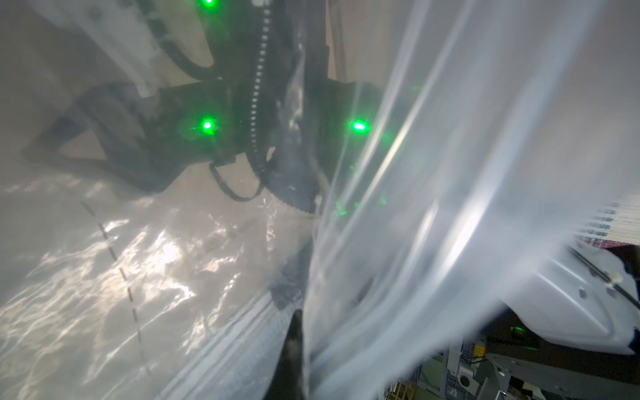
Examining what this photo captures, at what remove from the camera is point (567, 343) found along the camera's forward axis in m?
0.169

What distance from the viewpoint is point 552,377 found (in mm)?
195

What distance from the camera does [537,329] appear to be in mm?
176

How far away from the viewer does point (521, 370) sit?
21.5 cm

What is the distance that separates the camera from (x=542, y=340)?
18.8cm

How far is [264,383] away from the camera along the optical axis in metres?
0.236

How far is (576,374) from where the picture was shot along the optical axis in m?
0.172

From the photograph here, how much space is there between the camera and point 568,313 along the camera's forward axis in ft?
0.528
